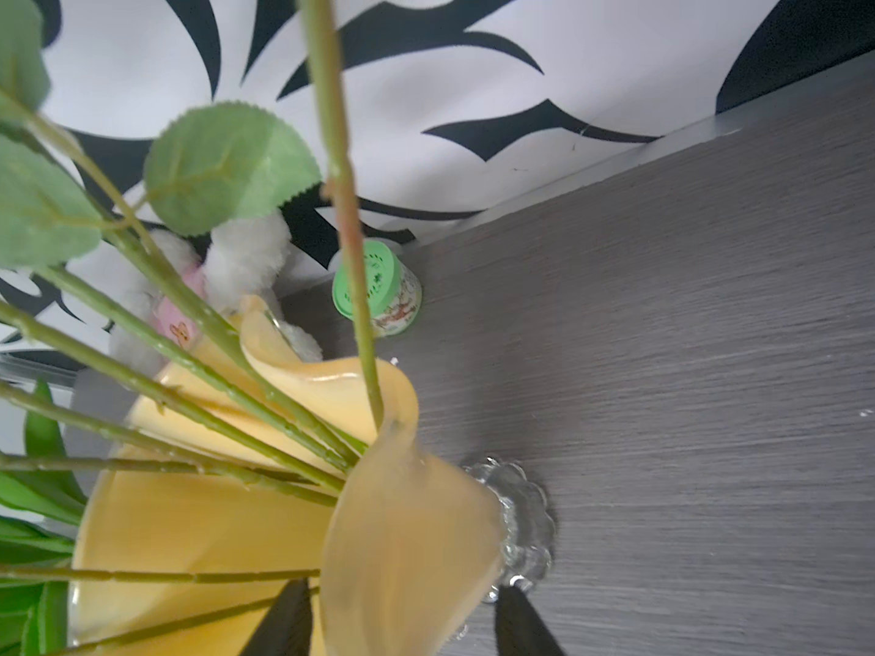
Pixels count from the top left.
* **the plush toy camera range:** 36.7 centimetres
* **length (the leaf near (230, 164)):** 4.4 centimetres
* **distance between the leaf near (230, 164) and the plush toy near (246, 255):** 27.4 centimetres
